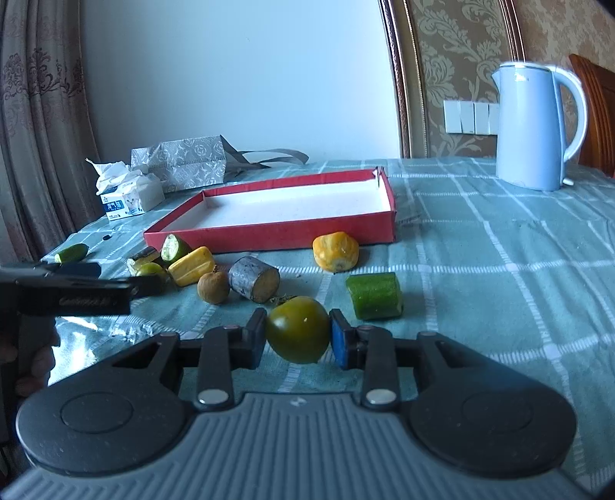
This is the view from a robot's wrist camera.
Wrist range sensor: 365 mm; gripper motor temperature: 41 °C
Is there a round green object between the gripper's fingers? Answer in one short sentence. Yes, a round green object is between the gripper's fingers.
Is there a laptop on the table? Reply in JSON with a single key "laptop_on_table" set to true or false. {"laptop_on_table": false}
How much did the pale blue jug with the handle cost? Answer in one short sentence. I can't tell the jug's price from a photo.
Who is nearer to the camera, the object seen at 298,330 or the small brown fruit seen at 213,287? the object seen at 298,330
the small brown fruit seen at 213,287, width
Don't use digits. thirty millimetres
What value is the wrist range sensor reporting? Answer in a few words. 365 mm
